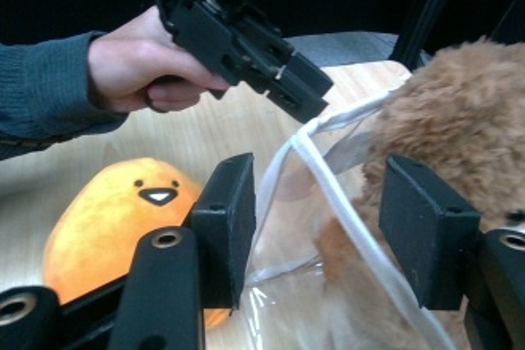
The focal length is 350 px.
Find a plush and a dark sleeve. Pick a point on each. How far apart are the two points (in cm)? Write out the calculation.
Plush: at (137, 198), depth ≈ 24.6 cm
Dark sleeve: at (21, 107), depth ≈ 24.6 cm
Offset in the image plane ≈ 10.6 cm
Depth offset = 24.6 − 24.6 = 0.0 cm
Distance = √(offset in the image plane² + depth offset²) = √(10.6² + 0.0²) = 10.6 cm
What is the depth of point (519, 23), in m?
1.16
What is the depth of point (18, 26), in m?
1.13
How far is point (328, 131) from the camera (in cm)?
18.7
